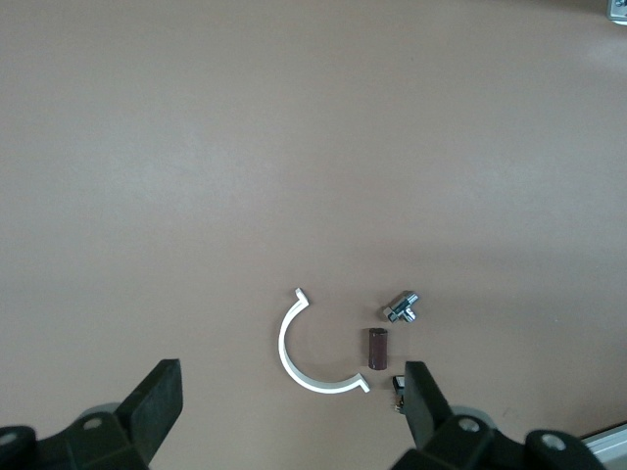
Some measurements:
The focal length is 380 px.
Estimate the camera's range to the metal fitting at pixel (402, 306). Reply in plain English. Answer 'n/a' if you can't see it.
Along the camera's viewing axis, the metal fitting at pixel (402, 306) is 60 cm out.
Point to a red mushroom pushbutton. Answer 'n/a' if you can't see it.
n/a
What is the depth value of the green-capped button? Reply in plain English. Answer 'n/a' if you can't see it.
n/a
